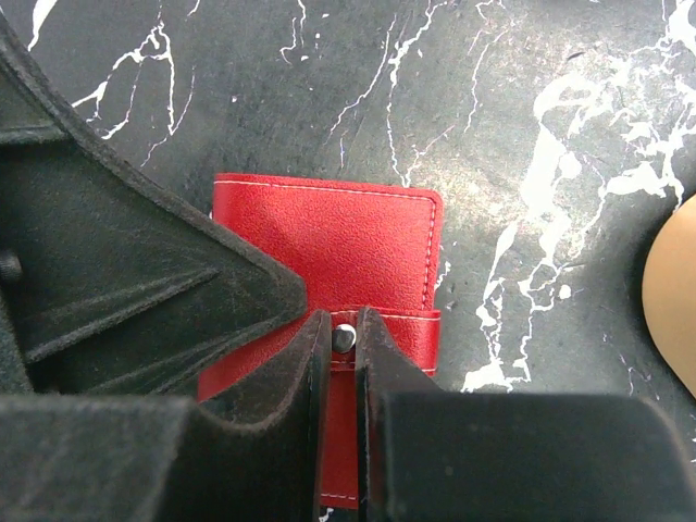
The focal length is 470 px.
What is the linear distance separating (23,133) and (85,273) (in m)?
0.030

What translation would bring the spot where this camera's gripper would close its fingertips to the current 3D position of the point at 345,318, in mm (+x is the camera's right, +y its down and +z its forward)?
(1, -1, 1)

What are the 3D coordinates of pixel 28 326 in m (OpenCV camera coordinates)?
(-0.062, 0.013, 0.093)

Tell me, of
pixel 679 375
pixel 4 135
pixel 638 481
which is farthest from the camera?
pixel 679 375

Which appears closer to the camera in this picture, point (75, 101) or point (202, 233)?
point (202, 233)

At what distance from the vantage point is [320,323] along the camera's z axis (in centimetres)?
12.7

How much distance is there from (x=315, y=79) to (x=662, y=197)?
0.127 meters

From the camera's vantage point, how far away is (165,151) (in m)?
0.175

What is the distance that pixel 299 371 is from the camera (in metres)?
0.092

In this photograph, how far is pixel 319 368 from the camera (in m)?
0.100

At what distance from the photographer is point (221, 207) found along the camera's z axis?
157mm

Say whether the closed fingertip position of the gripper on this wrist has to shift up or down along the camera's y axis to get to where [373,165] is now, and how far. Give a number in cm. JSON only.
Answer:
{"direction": "up", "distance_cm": 5.3}

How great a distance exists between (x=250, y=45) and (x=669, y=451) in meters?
0.177

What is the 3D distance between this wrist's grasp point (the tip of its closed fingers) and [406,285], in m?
0.023

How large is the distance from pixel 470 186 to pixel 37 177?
0.409 feet

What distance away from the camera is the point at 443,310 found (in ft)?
0.539

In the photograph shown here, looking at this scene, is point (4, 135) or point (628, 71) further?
point (628, 71)

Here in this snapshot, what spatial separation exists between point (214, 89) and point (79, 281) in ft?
0.326

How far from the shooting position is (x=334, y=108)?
0.551 feet

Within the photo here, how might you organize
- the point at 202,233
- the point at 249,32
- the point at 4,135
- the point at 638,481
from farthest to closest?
the point at 249,32
the point at 202,233
the point at 4,135
the point at 638,481

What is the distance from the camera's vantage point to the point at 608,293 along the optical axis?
15.7cm

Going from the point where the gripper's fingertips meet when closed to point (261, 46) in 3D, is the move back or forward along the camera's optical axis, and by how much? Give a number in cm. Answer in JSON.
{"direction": "forward", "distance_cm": 2.2}

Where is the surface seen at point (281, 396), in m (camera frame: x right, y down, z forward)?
(-0.011, 0.023, 0.079)

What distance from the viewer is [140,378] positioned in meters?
0.113

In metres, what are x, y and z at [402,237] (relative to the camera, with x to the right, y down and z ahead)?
(0.018, -0.007, 0.149)

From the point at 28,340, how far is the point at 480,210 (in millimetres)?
132

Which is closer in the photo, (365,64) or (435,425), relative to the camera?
(435,425)
